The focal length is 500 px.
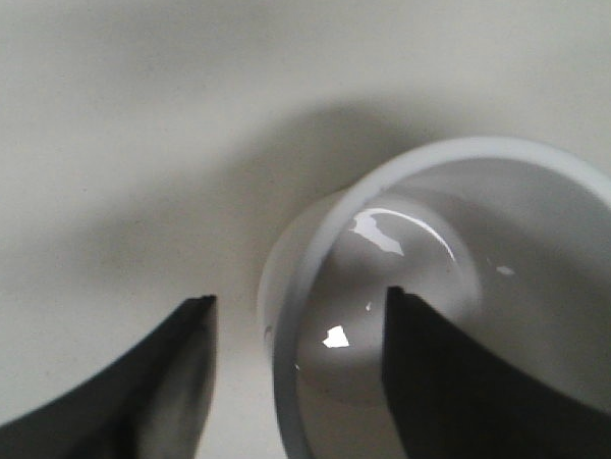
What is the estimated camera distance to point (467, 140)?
4.79 inches

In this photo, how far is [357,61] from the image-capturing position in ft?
0.62

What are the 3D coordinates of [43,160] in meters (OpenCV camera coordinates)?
(-0.089, -0.023, 0.169)

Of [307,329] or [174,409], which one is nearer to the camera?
[174,409]

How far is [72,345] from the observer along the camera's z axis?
0.17 metres

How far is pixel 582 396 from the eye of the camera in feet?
0.48

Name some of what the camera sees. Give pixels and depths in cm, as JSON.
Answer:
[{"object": "plate", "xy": [127, 143], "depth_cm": 17.3}, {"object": "mug", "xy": [411, 265], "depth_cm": 19.4}]

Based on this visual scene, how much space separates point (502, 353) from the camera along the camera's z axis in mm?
177

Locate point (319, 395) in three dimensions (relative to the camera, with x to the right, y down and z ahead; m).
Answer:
(0.005, 0.060, 0.185)

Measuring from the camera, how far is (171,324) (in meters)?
0.10

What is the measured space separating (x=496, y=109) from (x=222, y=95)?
108 mm

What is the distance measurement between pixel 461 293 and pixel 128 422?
15.0cm

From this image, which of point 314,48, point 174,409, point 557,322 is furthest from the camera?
point 314,48

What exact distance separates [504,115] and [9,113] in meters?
0.18

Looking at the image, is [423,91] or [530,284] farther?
[423,91]

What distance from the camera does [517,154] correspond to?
0.12 metres

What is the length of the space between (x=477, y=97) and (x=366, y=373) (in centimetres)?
11.6

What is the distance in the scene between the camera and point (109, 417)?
0.232 ft
